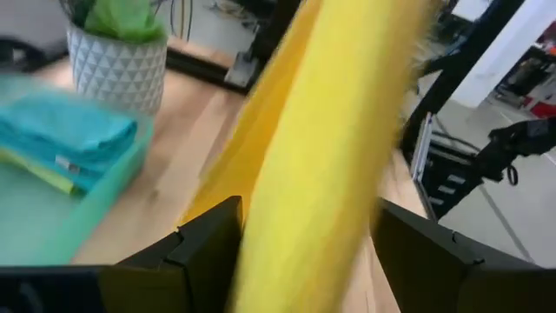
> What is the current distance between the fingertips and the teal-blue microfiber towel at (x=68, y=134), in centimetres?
33.0 centimetres
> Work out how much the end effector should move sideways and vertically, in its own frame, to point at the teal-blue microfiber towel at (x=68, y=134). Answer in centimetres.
25.3 centimetres left, 2.6 centimetres down
